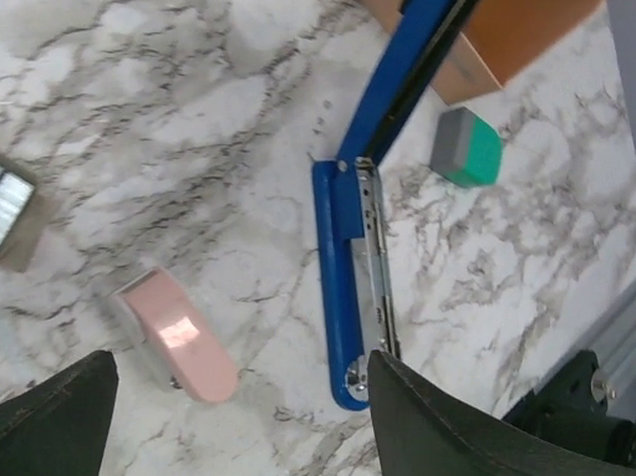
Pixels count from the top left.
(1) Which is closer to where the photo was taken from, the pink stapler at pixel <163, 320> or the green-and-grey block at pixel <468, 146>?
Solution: The pink stapler.
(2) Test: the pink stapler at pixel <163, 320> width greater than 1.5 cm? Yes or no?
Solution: Yes.
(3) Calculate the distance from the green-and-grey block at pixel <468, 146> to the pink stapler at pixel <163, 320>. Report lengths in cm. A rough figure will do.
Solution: 25 cm.
